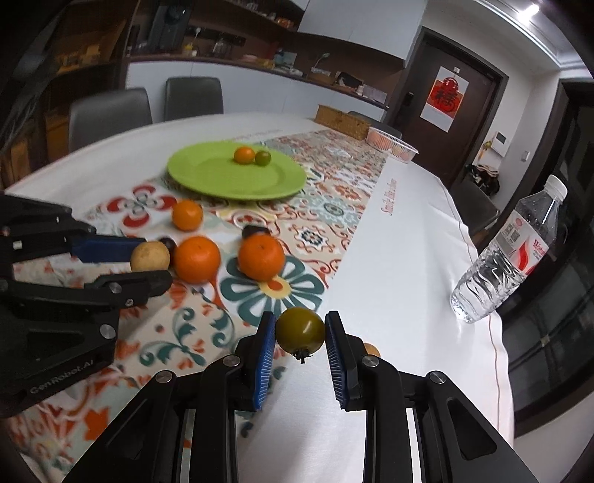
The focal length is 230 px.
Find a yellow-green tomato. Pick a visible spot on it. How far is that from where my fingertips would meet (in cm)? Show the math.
Where the fingertips would meet: at (302, 318), depth ≈ 12.9 cm
Yellow-green tomato: at (300, 334), depth ≈ 10.9 cm
Ahead = object depth - fingertip depth = 10.9 - 12.9 = -2.0 cm
Right of the fingertips ≈ -0.1 cm
Down from the fingertips ≈ 0.3 cm
Distance = √(ahead² + right² + down²) = √((-2.0)² + (-0.1)² + 0.3²) = 2.0 cm
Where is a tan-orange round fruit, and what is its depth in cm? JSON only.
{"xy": [196, 259], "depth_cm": 16.0}
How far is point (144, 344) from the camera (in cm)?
12.5
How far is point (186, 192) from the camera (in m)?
0.267
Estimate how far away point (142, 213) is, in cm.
21.5
